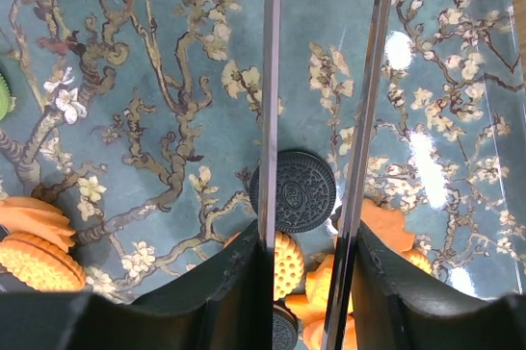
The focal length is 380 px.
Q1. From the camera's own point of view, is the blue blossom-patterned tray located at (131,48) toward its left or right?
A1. left

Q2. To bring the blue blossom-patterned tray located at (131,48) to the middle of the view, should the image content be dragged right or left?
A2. right

